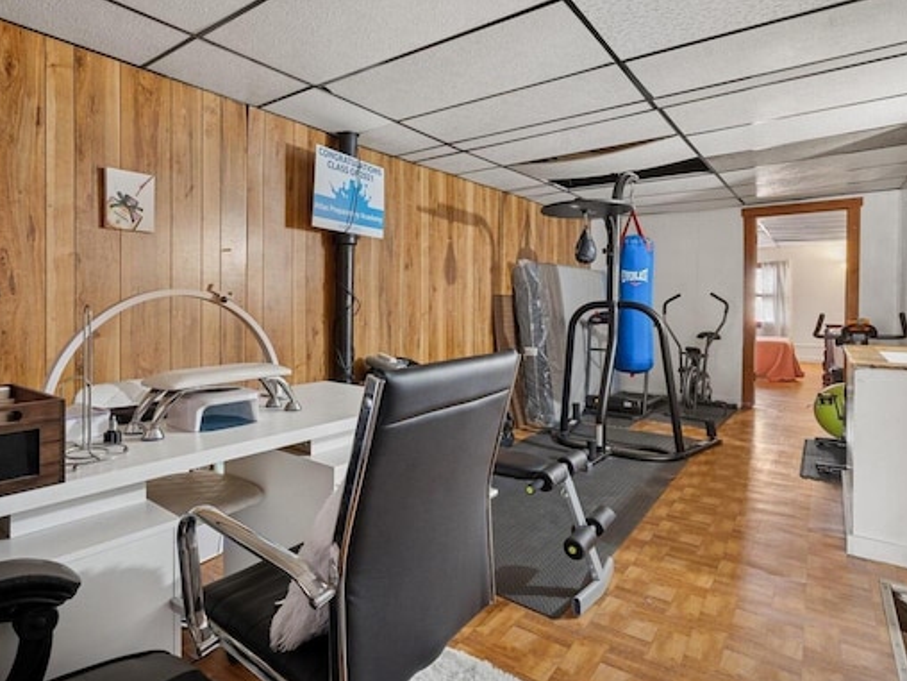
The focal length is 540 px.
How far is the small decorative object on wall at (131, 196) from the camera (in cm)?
236.1
